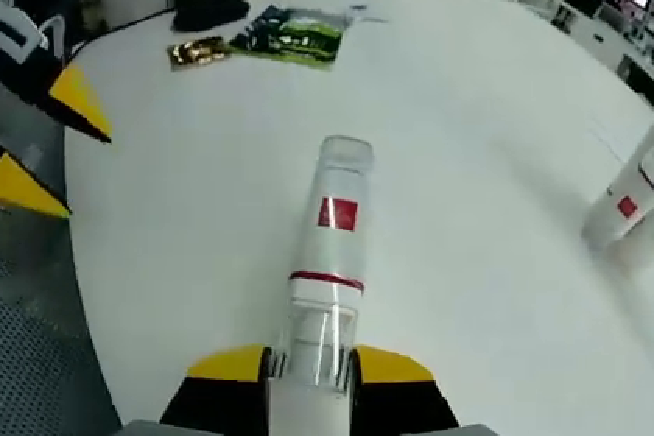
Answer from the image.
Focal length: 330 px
distance camera the white bottle near (326, 240)
Say it as you would aloud. -> Thirteen centimetres.
Give the depth of the white table near (474, 117) relative to the camera. Say it as you would aloud. -> Twenty-eight centimetres.
